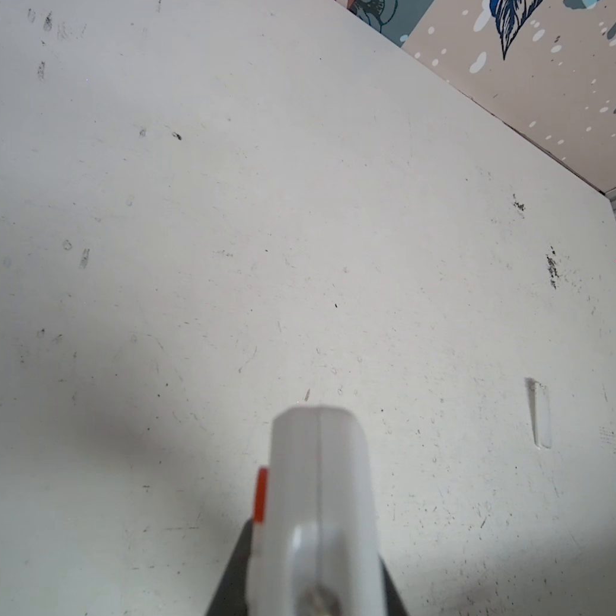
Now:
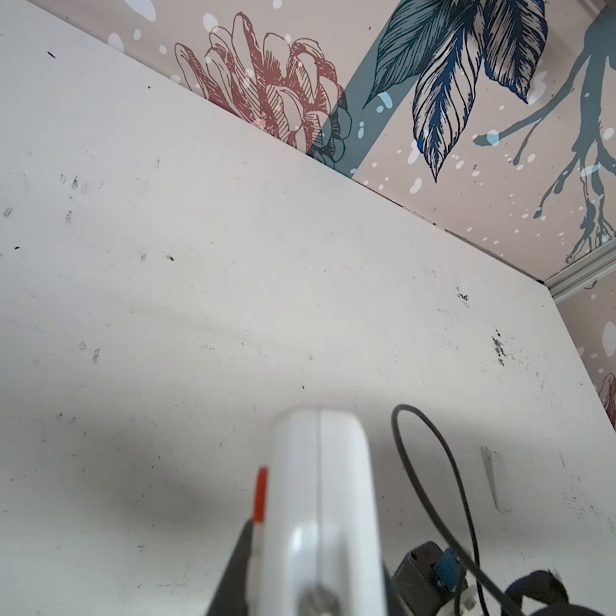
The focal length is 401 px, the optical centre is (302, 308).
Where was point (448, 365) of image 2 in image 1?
[497, 285]
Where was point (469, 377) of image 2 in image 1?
[518, 300]
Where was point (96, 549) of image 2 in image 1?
[94, 490]
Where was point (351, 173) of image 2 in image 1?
[401, 41]
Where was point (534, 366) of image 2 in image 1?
[587, 290]
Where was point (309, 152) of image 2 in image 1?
[351, 7]
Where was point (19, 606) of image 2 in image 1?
[4, 554]
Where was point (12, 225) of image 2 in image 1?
out of view
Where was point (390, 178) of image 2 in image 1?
[448, 50]
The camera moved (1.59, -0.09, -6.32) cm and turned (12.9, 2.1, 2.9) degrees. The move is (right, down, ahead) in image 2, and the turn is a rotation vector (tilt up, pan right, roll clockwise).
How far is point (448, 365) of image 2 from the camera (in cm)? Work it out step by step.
In image 1: (497, 285)
Lens distortion: small
With the camera's turn undone = (497, 285) rotated by (-12.9, -2.1, -2.9) degrees = (482, 366)
Disparity in x = 482 − 448 = 34 px
Pixels from centre = 482 − 302 = 180 px
Depth = (focal length × move right − pixels from centre × move ahead) ÷ disparity = (401 × 1.59 − 180 × (-6.32)) ÷ 34 = (637.59 − (-1137.6)) ÷ 34 = 1775.19 ÷ 34 = 52.2 cm
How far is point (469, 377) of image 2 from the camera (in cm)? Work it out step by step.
In image 1: (518, 300)
Lens distortion: small
With the camera's turn undone = (518, 300) rotated by (-12.9, -2.1, -2.9) degrees = (505, 380)
Disparity in x = 505 − 469 = 36 px
Pixels from centre = 505 − 302 = 203 px
Depth = (focal length × move right − pixels from centre × move ahead) ÷ disparity = (401 × 1.59 − 203 × (-6.32)) ÷ 36 = (637.59 − (-1282.96)) ÷ 36 = 1920.55 ÷ 36 = 53.3 cm
